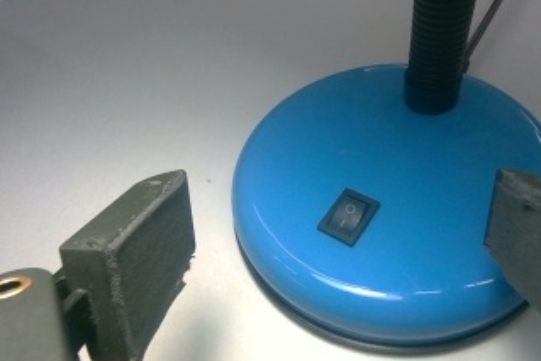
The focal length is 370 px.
Prompt: gripper aperture needed for the small black switch at pixel <350, 214>?
Response: 1.4 centimeters

Prompt: Let me know the depth of the small black switch at pixel <350, 214>.
Options: 6.2 centimeters | 2.9 centimeters | 13.6 centimeters | 1.3 centimeters
Response: 13.6 centimeters

